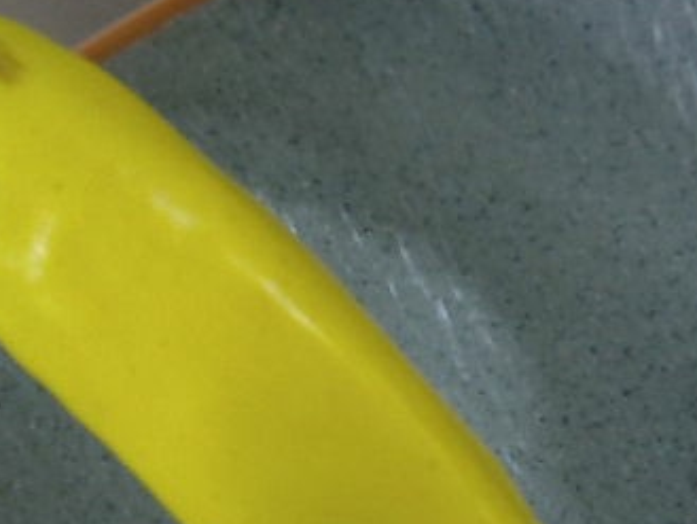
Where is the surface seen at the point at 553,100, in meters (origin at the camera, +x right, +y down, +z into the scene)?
(0.035, -0.028, 0.169)

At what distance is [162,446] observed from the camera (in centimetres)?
12.8

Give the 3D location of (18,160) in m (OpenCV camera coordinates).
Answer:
(-0.041, -0.012, 0.130)

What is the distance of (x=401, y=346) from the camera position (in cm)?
17.7

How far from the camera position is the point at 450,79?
17.0 cm

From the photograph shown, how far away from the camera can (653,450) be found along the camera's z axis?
0.561ft

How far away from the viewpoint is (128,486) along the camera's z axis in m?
0.182

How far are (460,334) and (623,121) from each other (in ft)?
0.153

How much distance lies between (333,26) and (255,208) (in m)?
0.055

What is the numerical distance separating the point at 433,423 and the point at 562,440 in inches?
2.44

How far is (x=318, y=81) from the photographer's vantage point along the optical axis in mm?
172

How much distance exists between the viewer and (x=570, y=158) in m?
0.170

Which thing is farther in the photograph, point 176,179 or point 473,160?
point 473,160

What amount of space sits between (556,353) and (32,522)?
0.098 meters

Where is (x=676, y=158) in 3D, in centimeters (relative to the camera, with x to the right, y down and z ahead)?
(5.6, -1.8, 16.6)

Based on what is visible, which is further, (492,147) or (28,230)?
(492,147)

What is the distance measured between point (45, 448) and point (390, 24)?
0.315 ft

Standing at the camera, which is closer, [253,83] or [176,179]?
[176,179]

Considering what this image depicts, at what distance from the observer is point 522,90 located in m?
0.169

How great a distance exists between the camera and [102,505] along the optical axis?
0.593ft

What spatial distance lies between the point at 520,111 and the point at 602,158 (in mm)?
16
